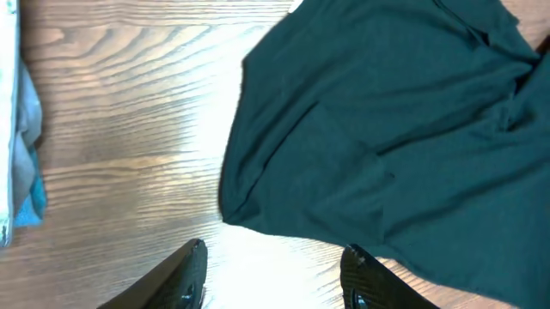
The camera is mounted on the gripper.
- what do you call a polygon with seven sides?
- a seven-sided polygon is called a heptagon.
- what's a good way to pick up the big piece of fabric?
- pinch an edge or fold and lift gently
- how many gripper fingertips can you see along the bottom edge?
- there are two gripper fingertips at the bottom.
- Which direction and how far sideways to align the fingertips with the garment near (388, 129)?
- Right 14.2 cm.
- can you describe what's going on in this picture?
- a large dark teal cloth is spread out with some wrinkles on a wood-grain surface. something pale blue and white sits along the left edge, and two black gripper fingers poke in from the bottom.
